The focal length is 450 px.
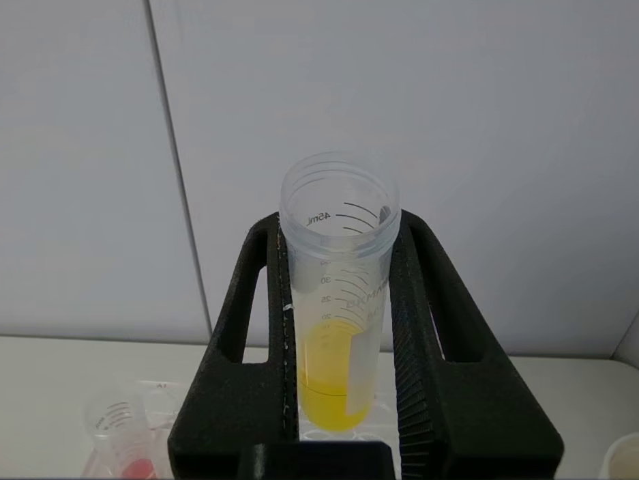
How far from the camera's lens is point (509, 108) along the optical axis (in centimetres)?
30.7

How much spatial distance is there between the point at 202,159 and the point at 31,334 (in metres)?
0.287

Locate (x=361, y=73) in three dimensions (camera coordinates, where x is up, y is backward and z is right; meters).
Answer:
(0.109, -0.293, 0.027)

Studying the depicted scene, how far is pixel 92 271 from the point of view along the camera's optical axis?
1.290 feet

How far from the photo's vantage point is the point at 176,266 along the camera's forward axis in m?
0.389

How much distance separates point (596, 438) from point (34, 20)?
504mm

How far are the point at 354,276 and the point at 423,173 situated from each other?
258 millimetres

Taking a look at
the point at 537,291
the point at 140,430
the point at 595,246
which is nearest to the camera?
the point at 140,430

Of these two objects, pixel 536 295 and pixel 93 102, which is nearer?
pixel 93 102

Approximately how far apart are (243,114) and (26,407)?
12.20 inches

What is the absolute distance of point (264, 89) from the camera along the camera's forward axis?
0.299 m

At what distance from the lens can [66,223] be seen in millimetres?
364

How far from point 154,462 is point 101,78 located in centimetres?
25.6

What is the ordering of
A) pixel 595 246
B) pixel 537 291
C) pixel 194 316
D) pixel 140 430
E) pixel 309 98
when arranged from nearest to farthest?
pixel 140 430, pixel 309 98, pixel 595 246, pixel 537 291, pixel 194 316

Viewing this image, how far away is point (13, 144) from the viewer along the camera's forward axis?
12.71 inches

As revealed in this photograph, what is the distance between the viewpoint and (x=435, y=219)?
1.176 ft

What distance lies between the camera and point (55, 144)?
323 millimetres

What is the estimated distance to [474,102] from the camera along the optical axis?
0.999 feet

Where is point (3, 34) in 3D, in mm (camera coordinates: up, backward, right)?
(133, -278, -204)

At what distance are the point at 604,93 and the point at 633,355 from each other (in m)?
0.259

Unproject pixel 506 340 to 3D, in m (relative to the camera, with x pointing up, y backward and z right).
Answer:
(-0.097, -0.433, 0.180)

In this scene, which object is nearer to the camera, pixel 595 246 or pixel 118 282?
pixel 595 246

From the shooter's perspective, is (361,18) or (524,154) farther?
(524,154)
